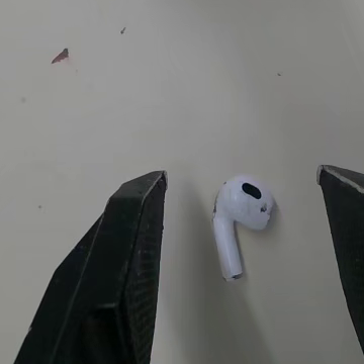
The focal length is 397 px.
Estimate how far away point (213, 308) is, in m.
0.108
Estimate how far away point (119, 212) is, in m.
0.073
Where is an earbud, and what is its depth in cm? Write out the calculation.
Pixel: (243, 206)
Opposite edges: (218, 255), (256, 181)
Apparent size = √((256 − 218)² + (255 − 181)²) = 83 px
Real size ≈ 2.3 cm
Distance from the camera = focal length × real size / apparent size = 397 × 2.3 / 83 = 11.0 cm
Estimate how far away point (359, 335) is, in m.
0.078
